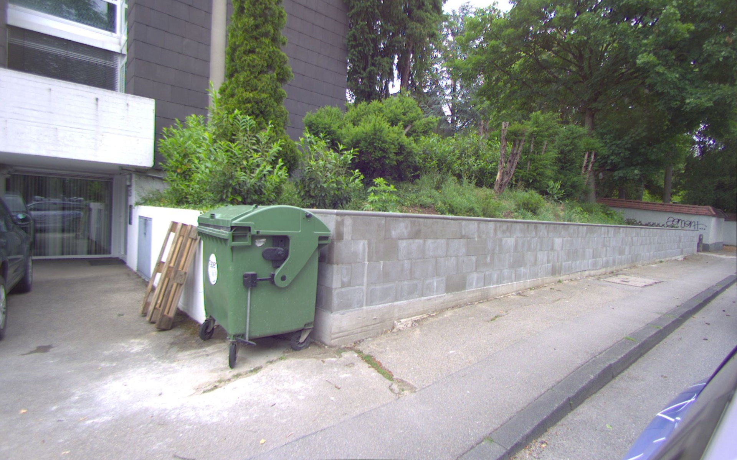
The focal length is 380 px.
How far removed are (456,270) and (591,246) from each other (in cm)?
526

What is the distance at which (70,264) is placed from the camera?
27.1 feet

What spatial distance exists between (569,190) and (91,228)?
1506 centimetres

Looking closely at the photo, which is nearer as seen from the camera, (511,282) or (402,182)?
(511,282)

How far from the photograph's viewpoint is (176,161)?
685 centimetres

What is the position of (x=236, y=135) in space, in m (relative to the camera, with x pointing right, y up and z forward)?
(-1.70, 1.17, 5.12)

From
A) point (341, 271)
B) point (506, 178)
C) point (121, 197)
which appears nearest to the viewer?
point (341, 271)

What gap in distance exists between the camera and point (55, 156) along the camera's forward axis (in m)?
6.72

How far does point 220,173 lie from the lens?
4.69 meters

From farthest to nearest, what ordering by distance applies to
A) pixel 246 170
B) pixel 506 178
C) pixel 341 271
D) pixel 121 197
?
pixel 506 178 > pixel 121 197 > pixel 246 170 > pixel 341 271

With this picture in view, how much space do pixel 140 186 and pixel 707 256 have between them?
20.5 m

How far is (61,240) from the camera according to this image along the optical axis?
9190mm

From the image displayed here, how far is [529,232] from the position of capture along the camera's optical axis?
6855 mm

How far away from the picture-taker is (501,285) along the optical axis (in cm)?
630

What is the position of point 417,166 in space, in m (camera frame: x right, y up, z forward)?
(1.45, 1.51, 10.16)

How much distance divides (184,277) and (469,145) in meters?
9.92

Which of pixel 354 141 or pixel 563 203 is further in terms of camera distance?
pixel 563 203

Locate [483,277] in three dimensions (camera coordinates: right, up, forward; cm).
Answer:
(186, -78, 593)

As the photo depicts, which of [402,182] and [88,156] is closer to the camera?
[88,156]

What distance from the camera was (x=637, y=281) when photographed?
8409mm

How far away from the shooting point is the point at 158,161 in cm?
814

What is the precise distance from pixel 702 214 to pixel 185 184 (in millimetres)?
24436

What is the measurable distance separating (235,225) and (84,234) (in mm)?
8392
